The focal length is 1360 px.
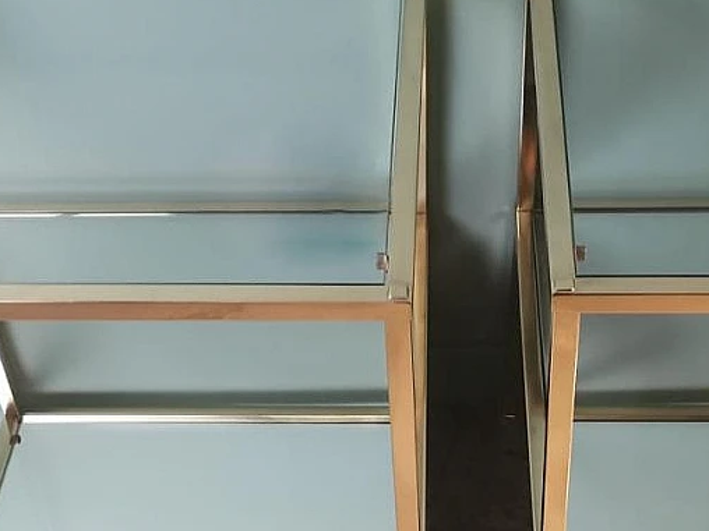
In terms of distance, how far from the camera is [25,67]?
127 centimetres

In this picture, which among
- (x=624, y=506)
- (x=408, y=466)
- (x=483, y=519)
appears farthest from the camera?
(x=483, y=519)

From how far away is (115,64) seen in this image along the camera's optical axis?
4.15ft

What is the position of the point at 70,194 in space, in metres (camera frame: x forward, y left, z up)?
(1.30, 0.26, 0.07)

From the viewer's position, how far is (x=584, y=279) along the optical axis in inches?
35.5

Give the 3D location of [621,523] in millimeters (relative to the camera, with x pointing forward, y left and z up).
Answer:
(1200, -241, -233)

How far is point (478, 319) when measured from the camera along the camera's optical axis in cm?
148

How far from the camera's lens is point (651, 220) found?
115 cm

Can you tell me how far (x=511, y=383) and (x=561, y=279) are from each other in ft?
2.10

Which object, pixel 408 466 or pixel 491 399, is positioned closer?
pixel 408 466

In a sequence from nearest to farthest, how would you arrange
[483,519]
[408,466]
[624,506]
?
[408,466] < [624,506] < [483,519]

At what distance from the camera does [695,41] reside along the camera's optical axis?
122 cm

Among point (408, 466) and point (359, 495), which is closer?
point (408, 466)

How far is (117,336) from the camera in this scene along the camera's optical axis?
1266mm

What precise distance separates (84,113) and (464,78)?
353mm

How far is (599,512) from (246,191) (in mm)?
444

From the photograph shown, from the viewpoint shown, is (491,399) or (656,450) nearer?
(656,450)

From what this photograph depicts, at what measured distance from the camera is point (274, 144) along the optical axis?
1292 mm

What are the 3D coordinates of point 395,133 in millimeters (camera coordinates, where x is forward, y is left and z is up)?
(1037, -32, 101)

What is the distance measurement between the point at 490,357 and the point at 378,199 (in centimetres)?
37

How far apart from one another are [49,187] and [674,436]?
0.65 m

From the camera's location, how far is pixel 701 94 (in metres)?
1.25

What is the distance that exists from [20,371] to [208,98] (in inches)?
12.6
